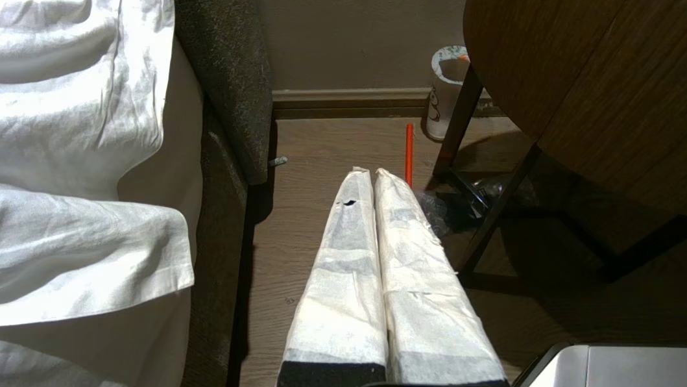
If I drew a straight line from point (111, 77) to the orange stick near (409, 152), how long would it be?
728 millimetres
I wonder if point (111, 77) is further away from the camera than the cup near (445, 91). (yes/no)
no
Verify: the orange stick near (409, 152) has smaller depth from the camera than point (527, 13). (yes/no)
no
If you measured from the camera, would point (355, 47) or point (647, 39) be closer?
point (647, 39)
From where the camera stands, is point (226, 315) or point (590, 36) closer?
point (590, 36)
